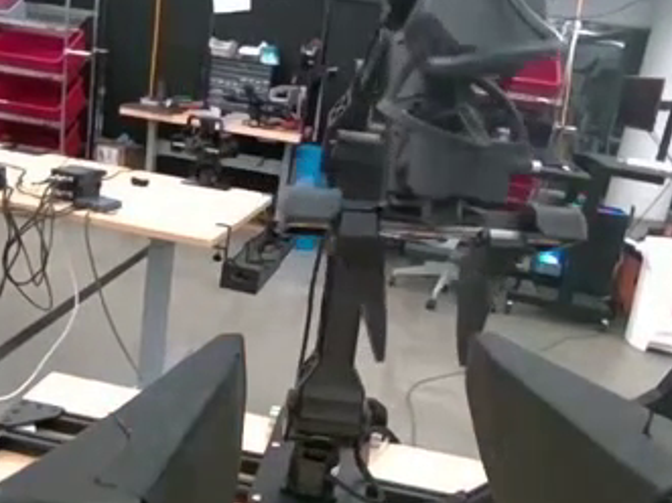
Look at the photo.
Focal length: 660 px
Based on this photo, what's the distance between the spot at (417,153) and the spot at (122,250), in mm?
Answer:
3612
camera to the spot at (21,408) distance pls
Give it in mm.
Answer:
791
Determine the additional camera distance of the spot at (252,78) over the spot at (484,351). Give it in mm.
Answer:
4595
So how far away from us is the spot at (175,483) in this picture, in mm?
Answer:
65
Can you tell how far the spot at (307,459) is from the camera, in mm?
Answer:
719
